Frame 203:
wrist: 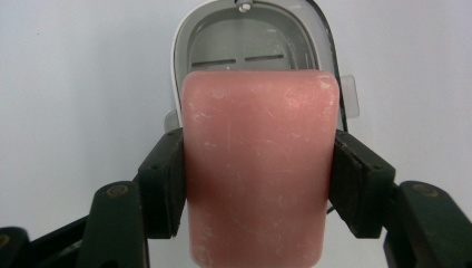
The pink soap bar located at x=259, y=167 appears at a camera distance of 7.4 cm.
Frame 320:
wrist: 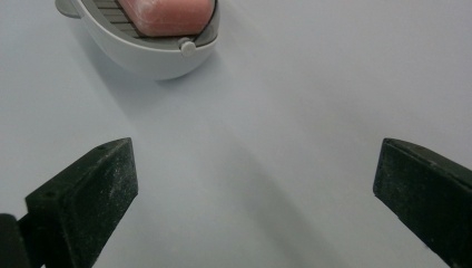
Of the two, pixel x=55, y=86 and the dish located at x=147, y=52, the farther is pixel x=55, y=86.
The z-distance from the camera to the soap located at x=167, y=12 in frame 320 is 14.6 cm.
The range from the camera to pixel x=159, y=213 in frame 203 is 6.8 cm.
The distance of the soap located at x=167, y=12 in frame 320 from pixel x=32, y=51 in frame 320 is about 14.7 cm.
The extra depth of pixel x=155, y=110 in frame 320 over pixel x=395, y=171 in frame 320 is 10.2 cm.
